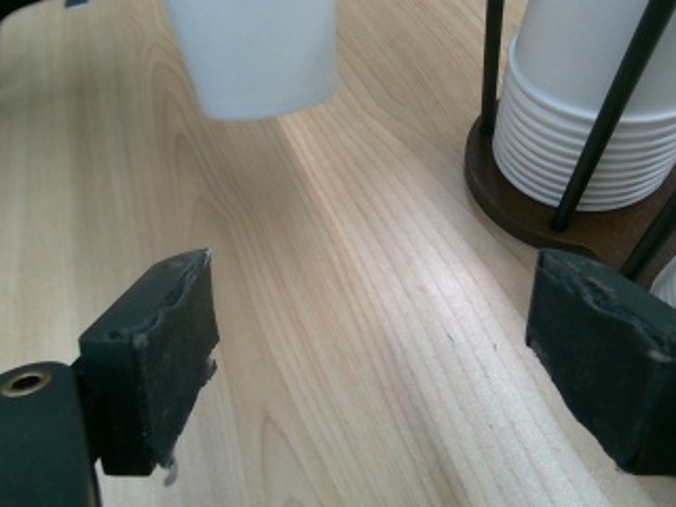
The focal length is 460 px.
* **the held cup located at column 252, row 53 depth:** 0.153 meters
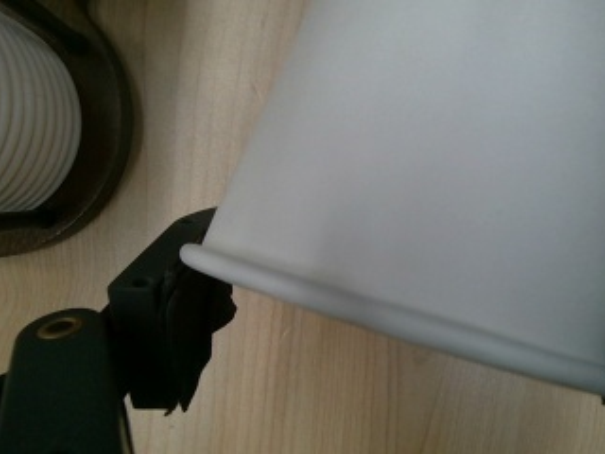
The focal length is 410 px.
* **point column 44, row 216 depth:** 0.153 meters
